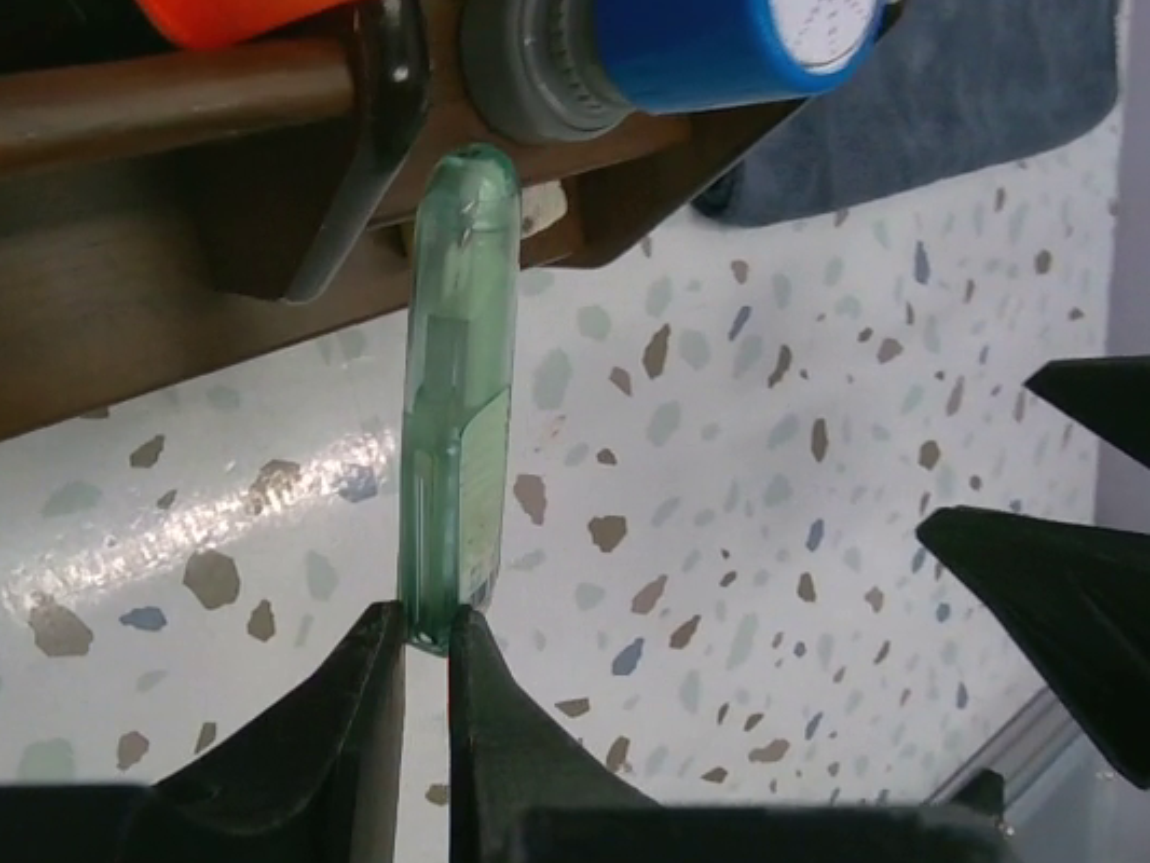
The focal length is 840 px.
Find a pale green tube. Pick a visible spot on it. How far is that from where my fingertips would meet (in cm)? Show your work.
Where the fingertips would meet: pixel (426, 625), depth ≈ 14.8 cm
Pale green tube: pixel (462, 326), depth ≈ 11.3 cm
Ahead = object depth - fingertip depth = 11.3 - 14.8 = -3.5 cm
Right of the fingertips ≈ 0.7 cm
Down from the fingertips ≈ -4.6 cm
Total distance = √(ahead² + right² + down²) = √((-3.5)² + 0.7² + (-4.6)²) = 5.8 cm
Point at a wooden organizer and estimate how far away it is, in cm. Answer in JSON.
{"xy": [11, 253], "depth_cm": 15.2}
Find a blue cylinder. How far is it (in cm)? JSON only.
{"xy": [687, 37], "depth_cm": 11.1}
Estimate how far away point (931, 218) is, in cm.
39.5
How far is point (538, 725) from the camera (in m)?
0.092
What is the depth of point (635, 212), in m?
0.208
